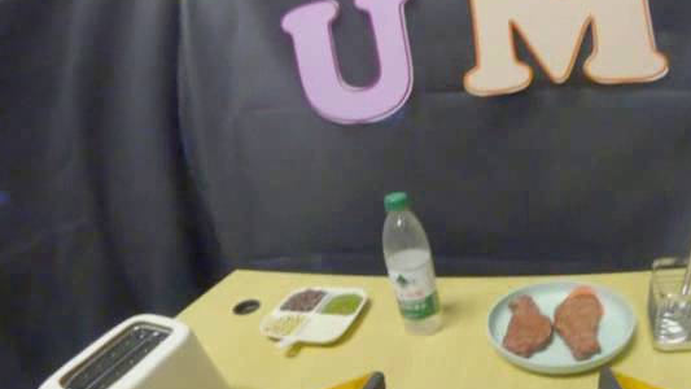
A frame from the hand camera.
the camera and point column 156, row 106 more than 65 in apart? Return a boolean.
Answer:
False
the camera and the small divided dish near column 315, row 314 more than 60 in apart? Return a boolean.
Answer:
False
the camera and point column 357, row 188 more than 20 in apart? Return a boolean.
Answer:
True
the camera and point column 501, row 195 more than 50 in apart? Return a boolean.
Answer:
False
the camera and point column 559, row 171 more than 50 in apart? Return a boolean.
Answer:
False
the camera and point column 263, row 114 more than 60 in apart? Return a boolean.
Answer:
False
